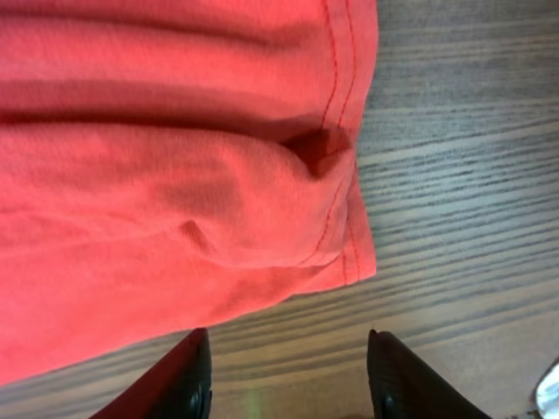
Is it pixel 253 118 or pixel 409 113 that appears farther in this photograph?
pixel 409 113

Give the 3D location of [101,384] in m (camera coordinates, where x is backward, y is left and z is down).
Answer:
(-0.207, 0.095, 0.094)

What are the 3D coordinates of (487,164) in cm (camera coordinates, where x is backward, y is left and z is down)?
(-16.7, -9.5, -2.1)

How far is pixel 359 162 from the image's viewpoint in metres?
0.156

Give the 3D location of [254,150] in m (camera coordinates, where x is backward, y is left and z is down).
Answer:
(-0.113, 0.007, -0.017)

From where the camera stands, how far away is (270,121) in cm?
12.5

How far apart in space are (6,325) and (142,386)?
0.149 m

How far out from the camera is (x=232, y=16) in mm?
111

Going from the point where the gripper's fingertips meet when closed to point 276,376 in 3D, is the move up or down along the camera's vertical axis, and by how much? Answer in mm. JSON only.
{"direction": "down", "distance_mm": 67}

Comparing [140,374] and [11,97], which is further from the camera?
[140,374]

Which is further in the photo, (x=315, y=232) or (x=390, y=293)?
(x=390, y=293)

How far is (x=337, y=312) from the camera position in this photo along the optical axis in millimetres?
206

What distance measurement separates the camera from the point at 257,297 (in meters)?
0.177

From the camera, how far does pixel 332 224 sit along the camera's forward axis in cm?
14.0

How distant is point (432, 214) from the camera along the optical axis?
178 mm

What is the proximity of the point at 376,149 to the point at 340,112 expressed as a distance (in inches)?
1.38

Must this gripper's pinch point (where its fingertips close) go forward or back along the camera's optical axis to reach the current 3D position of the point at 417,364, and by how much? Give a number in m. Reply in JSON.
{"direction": "back", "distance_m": 0.024}

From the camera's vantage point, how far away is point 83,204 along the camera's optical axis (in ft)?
0.391

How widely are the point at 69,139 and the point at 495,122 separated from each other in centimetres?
16.0

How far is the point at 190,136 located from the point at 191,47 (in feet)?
0.083

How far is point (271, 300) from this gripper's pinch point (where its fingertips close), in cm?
8.3

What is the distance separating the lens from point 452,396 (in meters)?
0.060

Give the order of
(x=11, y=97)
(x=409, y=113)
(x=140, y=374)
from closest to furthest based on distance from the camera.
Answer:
(x=11, y=97) → (x=409, y=113) → (x=140, y=374)

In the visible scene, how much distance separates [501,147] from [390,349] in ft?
0.419

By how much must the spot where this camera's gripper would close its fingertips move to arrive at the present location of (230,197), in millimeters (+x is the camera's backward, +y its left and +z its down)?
(-21, 19, -38)

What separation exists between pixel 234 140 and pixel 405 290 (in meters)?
0.141

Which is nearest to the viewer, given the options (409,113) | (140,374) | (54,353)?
(409,113)
